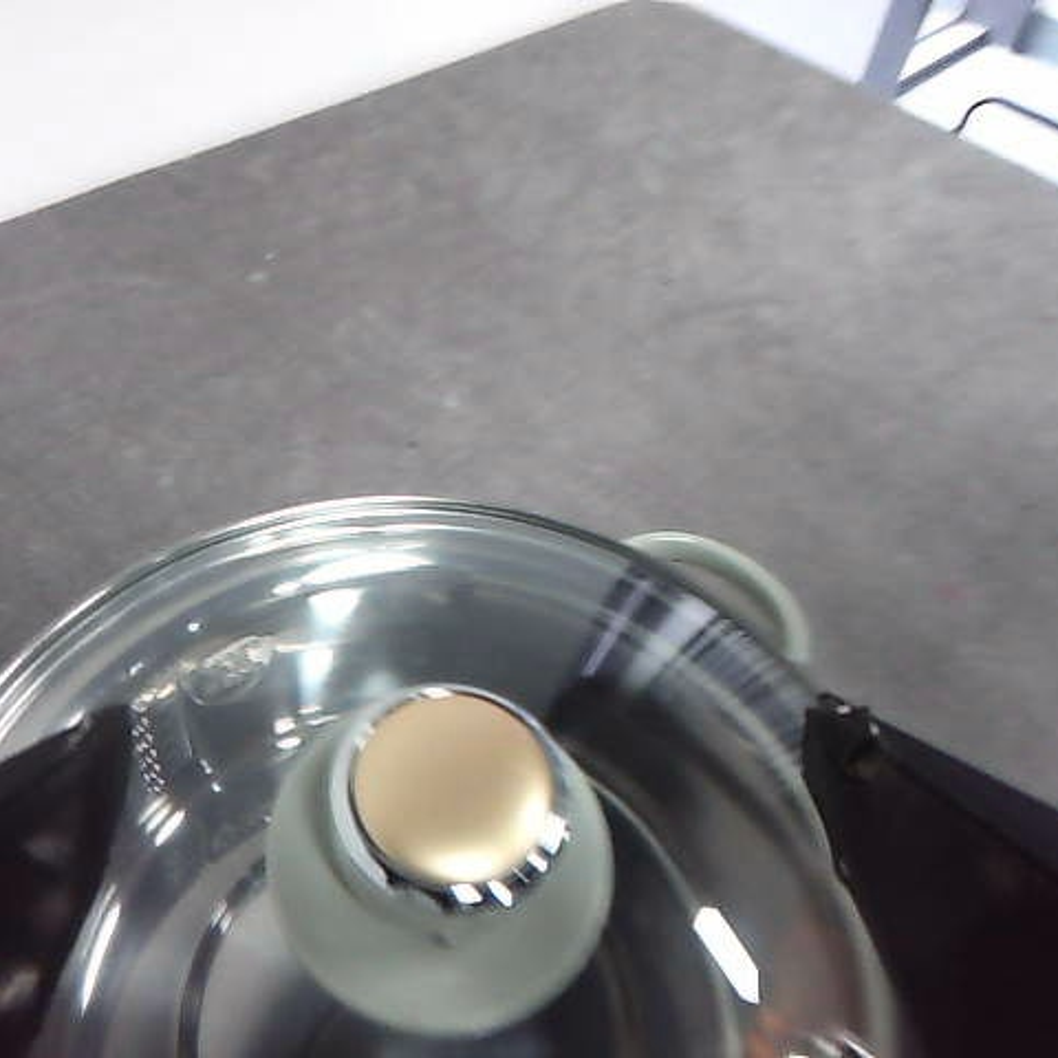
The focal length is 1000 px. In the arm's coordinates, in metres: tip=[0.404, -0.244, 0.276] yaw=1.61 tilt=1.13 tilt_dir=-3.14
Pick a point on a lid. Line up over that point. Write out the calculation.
Lid: at (468, 799)
Where the gripper would land: (434, 990)
Offset right in the image ≈ 0.005 m
Offset up in the image ≈ 0.026 m
Image right, in the arm's axes = (cos(yaw), sin(yaw)) = (cos(1.61), sin(1.61)) = (-0.039, 0.999)
Image up, in the arm's axes = (-sin(yaw), cos(yaw)) = (-0.999, -0.039)
Move = offset right × image right + offset up × image up = 0.005 × (-0.039, 0.999) + 0.026 × (-0.999, -0.039) = (-0.026, 0.004) m
Target = tip + move = (0.404, -0.244) + (-0.026, 0.004) = (0.378, -0.240) m
Distance to move = √((-0.026)² + 0.004²) = 0.026 m
Lined up before the move (within 0.02 m)? 0.026 ≥ 0.02, so no
